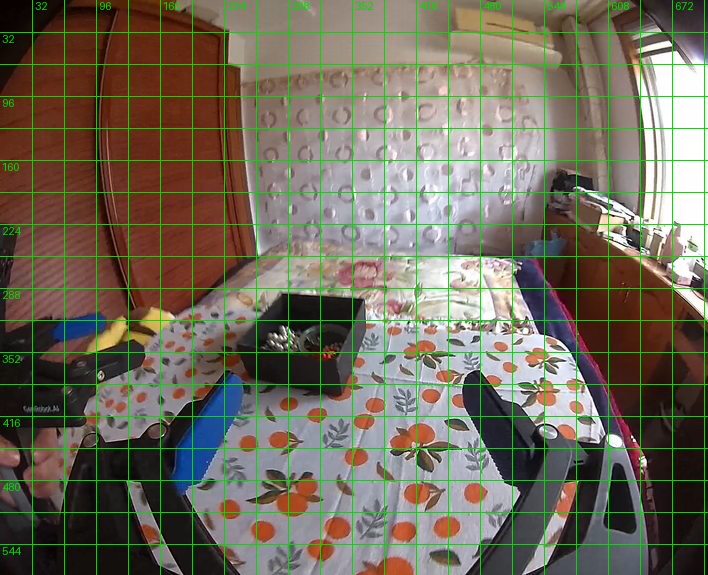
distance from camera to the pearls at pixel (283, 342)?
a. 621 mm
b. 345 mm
b
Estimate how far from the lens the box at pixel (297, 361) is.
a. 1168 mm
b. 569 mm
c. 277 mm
c
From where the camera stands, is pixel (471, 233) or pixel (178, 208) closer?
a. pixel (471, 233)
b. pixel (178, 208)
b
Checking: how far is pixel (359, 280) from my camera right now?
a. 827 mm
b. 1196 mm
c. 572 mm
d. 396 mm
b
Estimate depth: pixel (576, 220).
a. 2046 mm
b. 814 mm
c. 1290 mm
c
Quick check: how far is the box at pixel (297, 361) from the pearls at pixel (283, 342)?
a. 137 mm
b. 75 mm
b
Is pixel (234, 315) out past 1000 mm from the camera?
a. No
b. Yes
a
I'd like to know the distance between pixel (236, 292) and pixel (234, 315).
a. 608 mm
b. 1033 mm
a
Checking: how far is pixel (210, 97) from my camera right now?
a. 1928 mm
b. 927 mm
b
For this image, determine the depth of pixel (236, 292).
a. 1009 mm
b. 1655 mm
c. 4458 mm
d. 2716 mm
a
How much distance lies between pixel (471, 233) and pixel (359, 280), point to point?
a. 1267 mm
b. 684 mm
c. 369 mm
a
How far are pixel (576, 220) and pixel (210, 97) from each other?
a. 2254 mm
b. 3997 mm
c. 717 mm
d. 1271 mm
a
